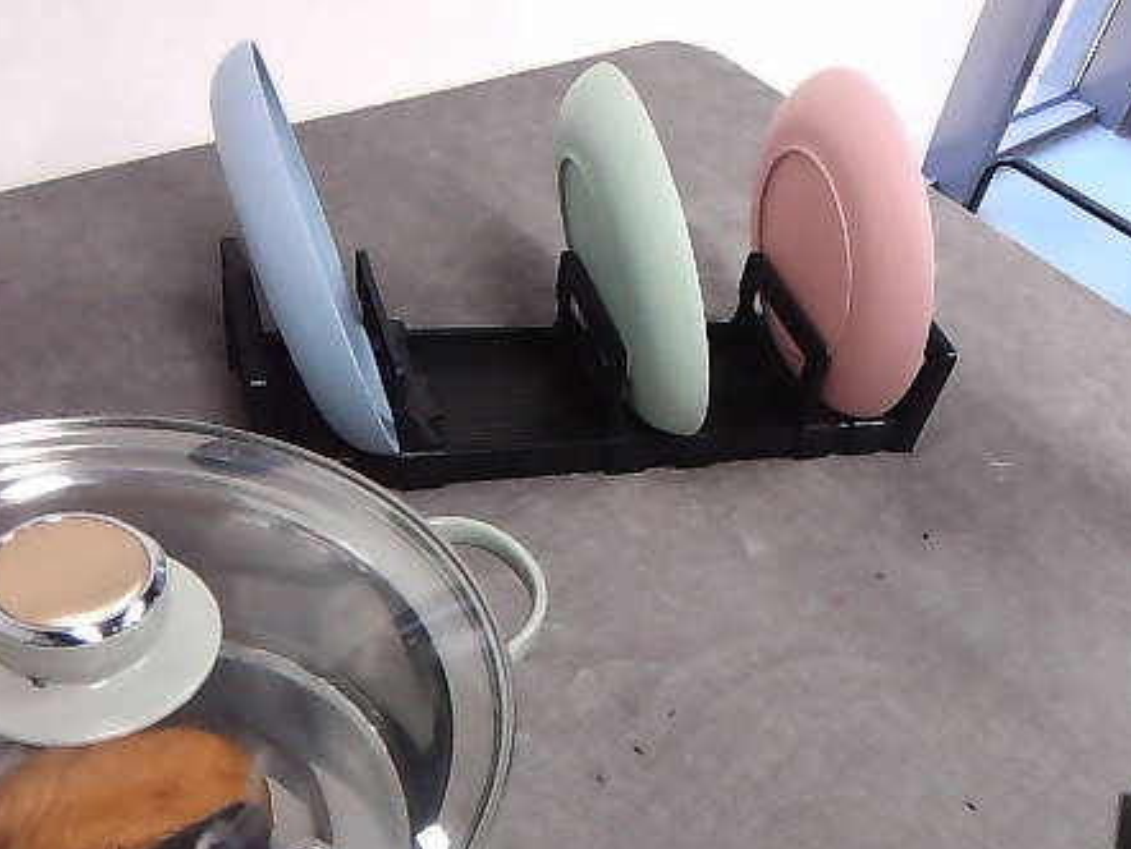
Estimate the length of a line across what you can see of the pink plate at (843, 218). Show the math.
True size ≈ 19.1 cm
Edges: (843, 70), (843, 410)
Size in the image = 410 - 70 = 340 px
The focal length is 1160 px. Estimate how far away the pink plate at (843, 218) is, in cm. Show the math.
Distance from the camera = focal length * true size / size in the image = 1160 * 19.1 / 340 = 65.2 cm
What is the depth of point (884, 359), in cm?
66.2
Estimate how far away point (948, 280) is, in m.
0.940
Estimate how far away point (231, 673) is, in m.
0.471
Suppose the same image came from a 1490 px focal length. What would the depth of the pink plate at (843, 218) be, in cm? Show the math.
Distance from the camera = focal length * true size / size in the image = 1490 * 19.1 / 340 = 83.7 cm
